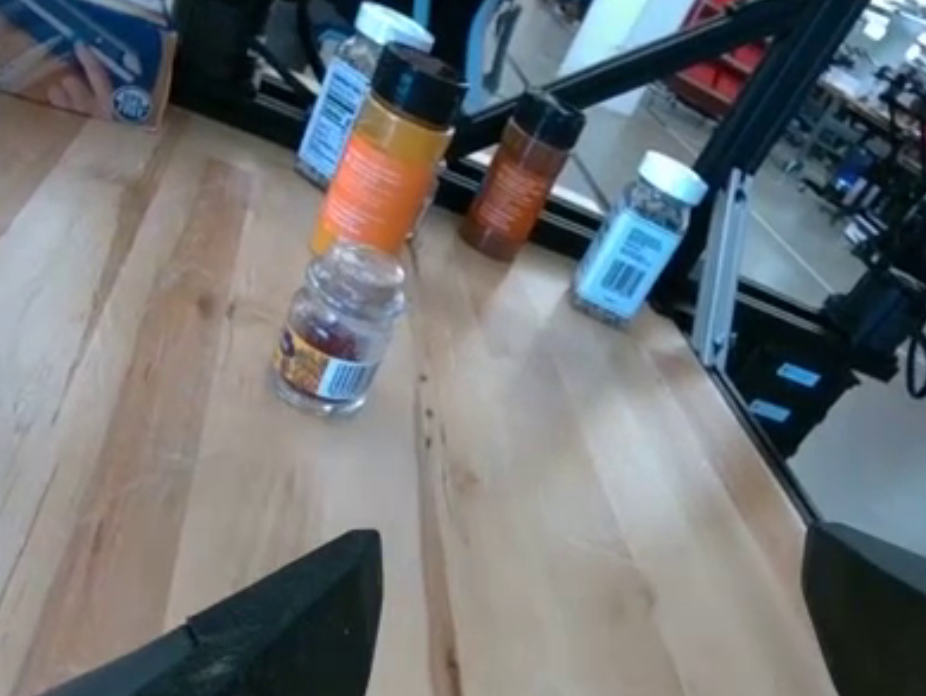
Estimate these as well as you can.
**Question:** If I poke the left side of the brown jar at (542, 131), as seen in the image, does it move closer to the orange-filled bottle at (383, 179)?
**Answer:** No

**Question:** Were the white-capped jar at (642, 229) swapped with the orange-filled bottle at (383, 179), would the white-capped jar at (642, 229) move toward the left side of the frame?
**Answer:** Yes

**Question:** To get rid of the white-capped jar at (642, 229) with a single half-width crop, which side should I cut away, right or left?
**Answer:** Right

